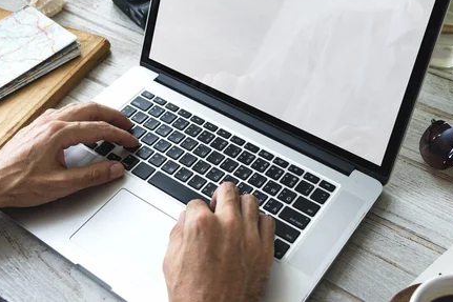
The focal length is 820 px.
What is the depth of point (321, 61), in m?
0.868
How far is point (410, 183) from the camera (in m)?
0.890
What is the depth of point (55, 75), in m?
0.993
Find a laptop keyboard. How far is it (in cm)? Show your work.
Location: (217, 162)
Opposite edges: (86, 145), (320, 208)
Apparent size = √((320 − 86)² + (208 − 145)²) = 242 px
True size ≈ 25.9 cm
Distance = focal length × true size ÷ apparent size = 820 × 25.9 ÷ 242 = 87.8 cm
